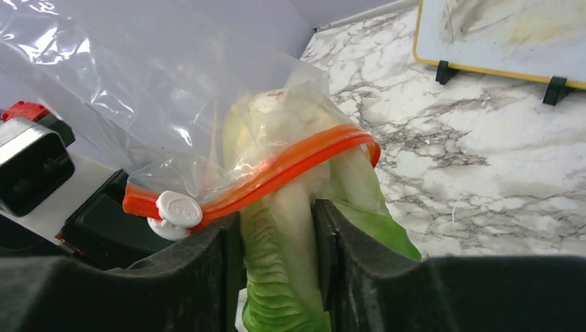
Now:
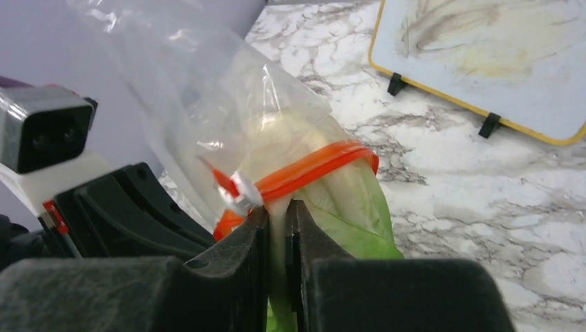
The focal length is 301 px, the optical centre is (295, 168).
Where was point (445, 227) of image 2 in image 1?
[515, 206]
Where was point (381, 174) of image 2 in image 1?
[437, 161]
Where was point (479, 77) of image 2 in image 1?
[535, 43]
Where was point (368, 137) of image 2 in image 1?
[420, 128]
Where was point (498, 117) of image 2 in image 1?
[564, 80]
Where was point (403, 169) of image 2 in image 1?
[460, 153]
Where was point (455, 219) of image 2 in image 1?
[527, 196]
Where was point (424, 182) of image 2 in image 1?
[485, 163]
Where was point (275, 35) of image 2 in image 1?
[324, 55]
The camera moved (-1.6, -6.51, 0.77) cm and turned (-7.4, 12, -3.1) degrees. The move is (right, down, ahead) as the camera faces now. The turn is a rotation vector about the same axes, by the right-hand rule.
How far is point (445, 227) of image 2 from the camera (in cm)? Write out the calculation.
In image 1: (515, 206)
Lens distortion: small
Without the rotation = (515, 206) rotated by (7.4, -12, 3.1) degrees = (428, 174)
Shift in y = 174 - 227 = -53 px
Pixels from centre = 174 - 168 = 6 px
Depth = (focal length · move down - pixels from centre · move ahead) / shift = (301 · (-6.51) - 6 · 0.77) / (-53) = (-1959.51 - 4.62) / (-53) = -1964.13 / (-53) = 37.1 cm
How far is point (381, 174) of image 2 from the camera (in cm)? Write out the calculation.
In image 1: (437, 161)
Lens distortion: small
Without the rotation = (437, 161) rotated by (7.4, -12, 3.1) degrees = (368, 129)
Shift in y = 129 - 174 = -45 px
Pixels from centre = 129 - 168 = -39 px
Depth = (focal length · move down - pixels from centre · move ahead) / shift = (301 · (-6.51) - (-39) · 0.77) / (-45) = (-1959.51 - (-30.03)) / (-45) = -1929.48 / (-45) = 42.9 cm
